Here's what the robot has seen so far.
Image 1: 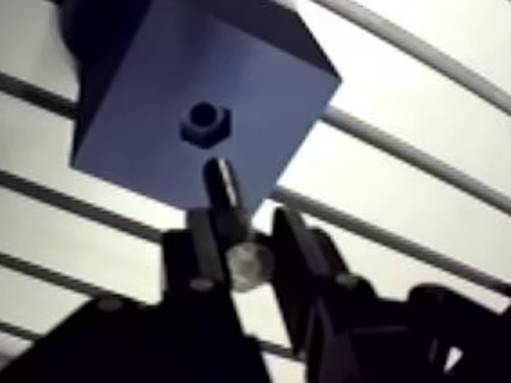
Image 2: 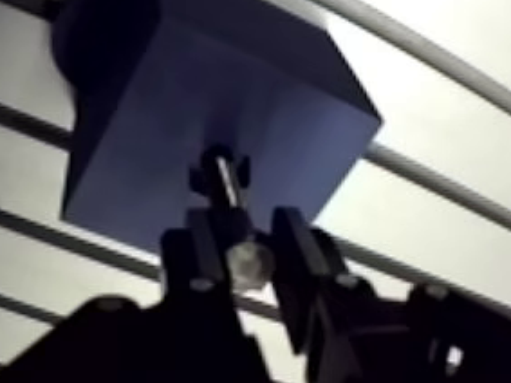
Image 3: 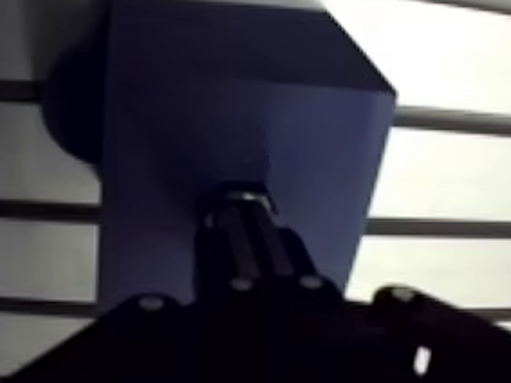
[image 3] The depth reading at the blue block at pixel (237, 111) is 17.4 cm.
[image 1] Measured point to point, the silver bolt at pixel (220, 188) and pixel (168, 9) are 6.8 cm apart.
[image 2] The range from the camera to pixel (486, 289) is 36.0 cm.
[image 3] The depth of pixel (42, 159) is 24.6 cm.
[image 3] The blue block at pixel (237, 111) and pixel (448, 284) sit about 17.8 cm from each other.
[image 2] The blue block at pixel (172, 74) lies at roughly 18.6 cm from the camera.
